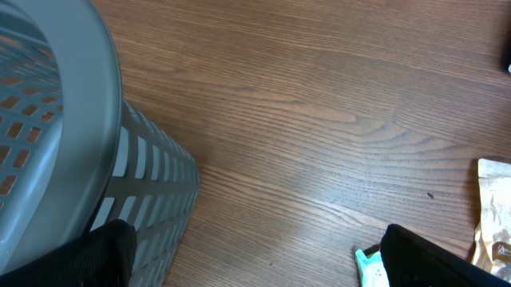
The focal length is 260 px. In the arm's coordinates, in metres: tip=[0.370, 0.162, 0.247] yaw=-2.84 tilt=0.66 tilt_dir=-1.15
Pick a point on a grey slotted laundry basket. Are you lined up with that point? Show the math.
Grey slotted laundry basket: at (97, 168)
Going straight down, the gripper lands at: (272, 208)
Error right in the image ≈ -0.049 m
Error up in the image ≈ 0.022 m
Image right, in the arm's axes = (cos(yaw), sin(yaw)) = (cos(-2.84), sin(-2.84)) = (-0.955, -0.297)
Image up, in the arm's axes = (-sin(yaw), cos(yaw)) = (0.297, -0.955)
Move = error right × image right + error up × image up = -0.049 × (-0.955, -0.297) + 0.022 × (0.297, -0.955) = (0.053, -0.006) m
Target = tip + move = (0.370, 0.162) + (0.053, -0.006) = (0.423, 0.156) m
Distance to move = √(0.053² + (-0.006)²) = 0.053 m
Lined up (within 0.02 m)? 0.053 ≥ 0.02, so no
